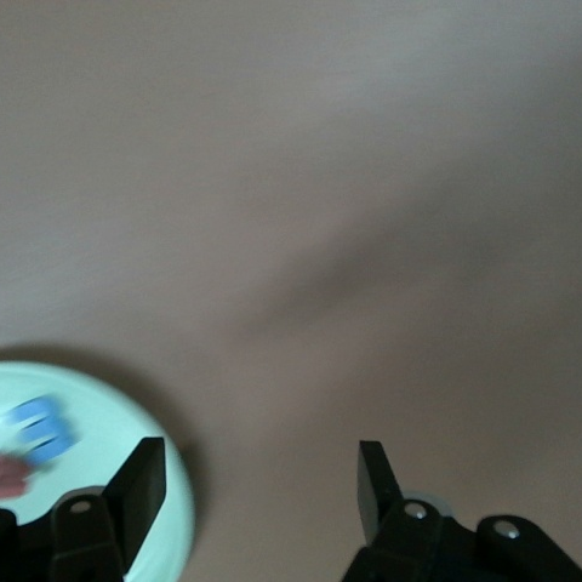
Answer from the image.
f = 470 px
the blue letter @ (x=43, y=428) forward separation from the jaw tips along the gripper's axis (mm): 113
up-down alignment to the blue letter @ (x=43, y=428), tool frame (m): down by 0.027
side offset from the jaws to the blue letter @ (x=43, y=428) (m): left by 0.139
